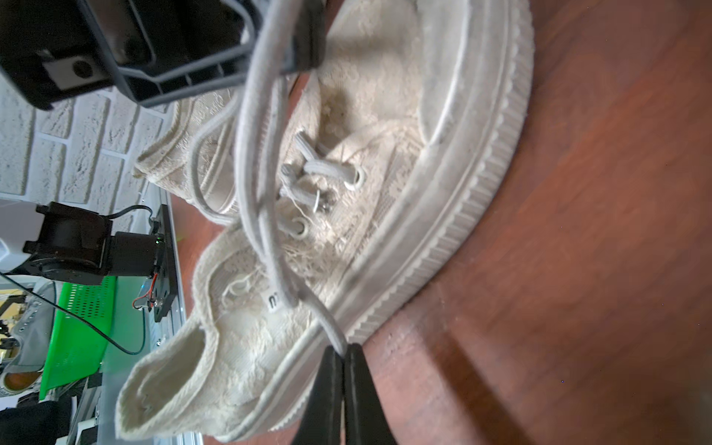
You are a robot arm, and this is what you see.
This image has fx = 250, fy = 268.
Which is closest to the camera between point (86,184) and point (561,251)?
point (561,251)

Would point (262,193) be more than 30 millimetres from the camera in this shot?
yes

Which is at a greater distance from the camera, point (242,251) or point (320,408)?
point (242,251)

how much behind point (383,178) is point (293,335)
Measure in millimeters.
approximately 21 millimetres

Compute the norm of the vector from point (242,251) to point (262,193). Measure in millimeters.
approximately 43 millimetres

